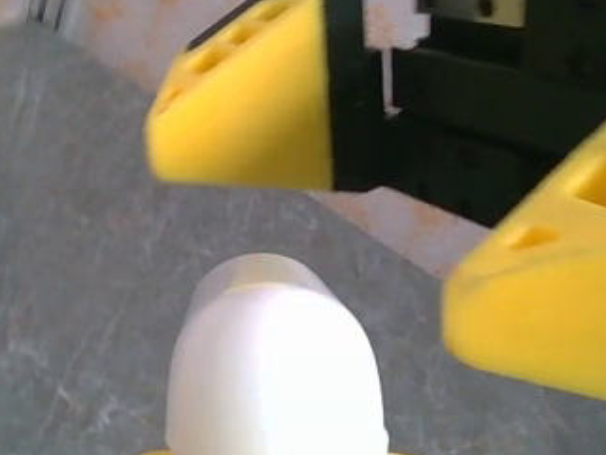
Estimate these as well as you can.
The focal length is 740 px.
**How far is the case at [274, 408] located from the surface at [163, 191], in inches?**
Best guess: 23.7 inches.

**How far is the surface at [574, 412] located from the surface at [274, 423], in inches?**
Best guess: 25.8 inches.

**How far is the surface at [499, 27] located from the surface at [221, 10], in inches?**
Best guess: 24.0 inches.

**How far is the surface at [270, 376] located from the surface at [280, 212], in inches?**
Best guess: 25.1 inches.

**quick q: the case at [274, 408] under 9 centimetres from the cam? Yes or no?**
yes

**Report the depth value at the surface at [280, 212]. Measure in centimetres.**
Roughly 70.2 centimetres.

